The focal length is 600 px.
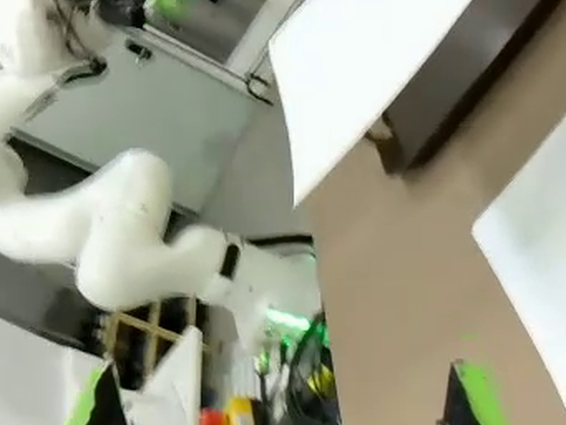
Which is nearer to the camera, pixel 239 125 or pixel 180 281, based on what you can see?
pixel 180 281

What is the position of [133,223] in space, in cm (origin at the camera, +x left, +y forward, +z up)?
(21.8, 85.8, -1.6)

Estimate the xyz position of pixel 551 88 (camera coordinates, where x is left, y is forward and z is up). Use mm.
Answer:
(-241, 493, 110)

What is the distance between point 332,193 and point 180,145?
4369 millimetres

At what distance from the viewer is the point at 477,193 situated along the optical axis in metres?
0.534

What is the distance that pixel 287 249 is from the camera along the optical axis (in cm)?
105.0

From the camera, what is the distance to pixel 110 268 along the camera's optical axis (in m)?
0.832

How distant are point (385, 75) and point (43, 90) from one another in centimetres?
68.1

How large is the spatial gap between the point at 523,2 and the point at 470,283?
303mm

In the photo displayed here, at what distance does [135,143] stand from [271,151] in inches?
59.98

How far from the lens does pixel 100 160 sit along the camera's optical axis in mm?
5125

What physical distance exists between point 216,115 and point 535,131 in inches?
178.19

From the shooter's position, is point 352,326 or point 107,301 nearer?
point 352,326

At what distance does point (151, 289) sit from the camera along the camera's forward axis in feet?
2.879

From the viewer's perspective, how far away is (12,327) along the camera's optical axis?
55.26 inches

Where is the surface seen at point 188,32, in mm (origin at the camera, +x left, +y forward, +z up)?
(751, 4576, 1426)

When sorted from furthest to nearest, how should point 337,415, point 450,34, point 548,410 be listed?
point 337,415, point 450,34, point 548,410

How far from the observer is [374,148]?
75.1 centimetres

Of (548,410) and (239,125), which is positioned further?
(239,125)

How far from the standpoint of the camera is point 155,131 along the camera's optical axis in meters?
4.964

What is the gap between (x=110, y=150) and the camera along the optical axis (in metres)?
5.058

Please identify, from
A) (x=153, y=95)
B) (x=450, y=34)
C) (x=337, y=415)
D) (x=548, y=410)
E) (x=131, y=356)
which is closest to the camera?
(x=548, y=410)

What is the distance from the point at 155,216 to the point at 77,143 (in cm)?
447.8
